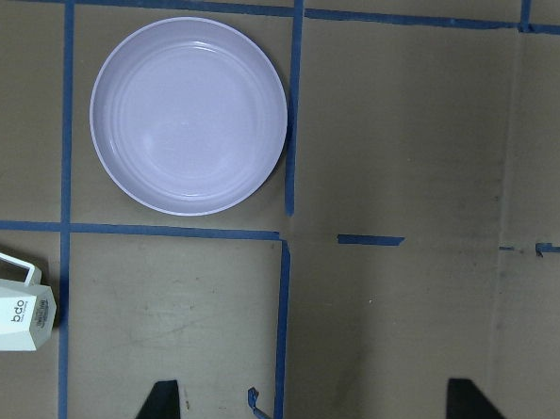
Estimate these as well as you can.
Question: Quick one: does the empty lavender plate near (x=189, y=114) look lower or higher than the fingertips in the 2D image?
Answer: The empty lavender plate near (x=189, y=114) is higher in the 2D image.

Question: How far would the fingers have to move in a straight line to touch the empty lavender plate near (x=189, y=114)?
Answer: Distance is 0.369 metres.

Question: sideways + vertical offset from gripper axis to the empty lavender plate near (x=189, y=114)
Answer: It's 0.110 metres to the left and 0.145 metres up in the gripper's frame.

